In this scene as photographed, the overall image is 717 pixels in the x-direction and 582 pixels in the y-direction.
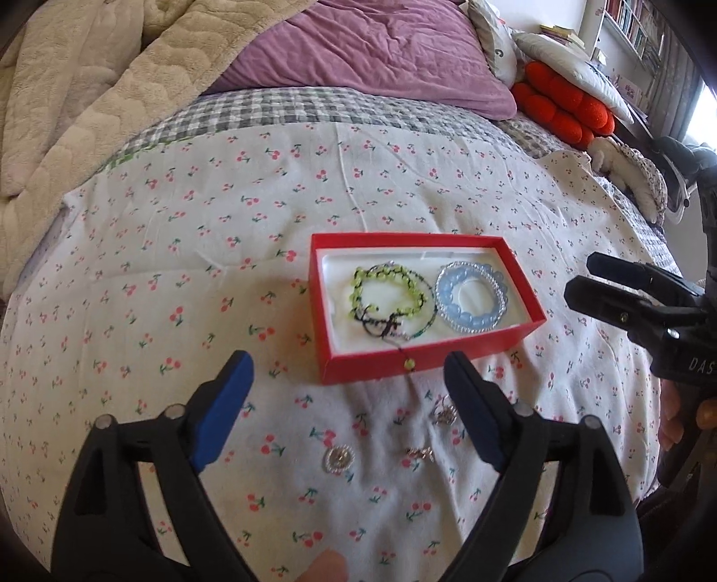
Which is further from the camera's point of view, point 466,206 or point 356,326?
point 466,206

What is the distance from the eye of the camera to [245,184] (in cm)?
27.9

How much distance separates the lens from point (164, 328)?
18.3cm

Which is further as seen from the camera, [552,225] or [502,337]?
[552,225]

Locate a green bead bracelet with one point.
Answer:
(388, 289)

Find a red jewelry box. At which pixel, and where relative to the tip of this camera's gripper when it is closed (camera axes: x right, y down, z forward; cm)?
(430, 358), offset (5.8, 1.7, 4.7)

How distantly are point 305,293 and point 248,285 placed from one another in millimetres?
47

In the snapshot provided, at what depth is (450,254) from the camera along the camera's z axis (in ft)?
0.73

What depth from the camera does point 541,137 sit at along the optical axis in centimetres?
50.3

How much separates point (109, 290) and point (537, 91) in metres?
1.15

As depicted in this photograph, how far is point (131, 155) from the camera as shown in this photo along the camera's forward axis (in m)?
0.26

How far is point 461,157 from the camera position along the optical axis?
0.36m

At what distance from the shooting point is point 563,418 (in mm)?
177

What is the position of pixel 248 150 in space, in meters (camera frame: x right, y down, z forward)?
(-0.116, -0.155, 0.285)

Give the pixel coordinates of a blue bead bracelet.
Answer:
(473, 302)

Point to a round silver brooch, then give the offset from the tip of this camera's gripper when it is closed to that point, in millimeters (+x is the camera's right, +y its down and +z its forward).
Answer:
(339,459), offset (-5, 83, 25)

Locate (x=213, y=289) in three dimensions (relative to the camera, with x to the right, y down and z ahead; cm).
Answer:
(-11.0, 0.6, 21.0)

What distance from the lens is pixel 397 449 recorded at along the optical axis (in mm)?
164

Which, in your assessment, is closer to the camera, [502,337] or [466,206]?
[502,337]

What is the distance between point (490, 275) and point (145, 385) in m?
0.29

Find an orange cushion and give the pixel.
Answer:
(563,110)

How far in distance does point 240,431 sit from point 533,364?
0.25 m
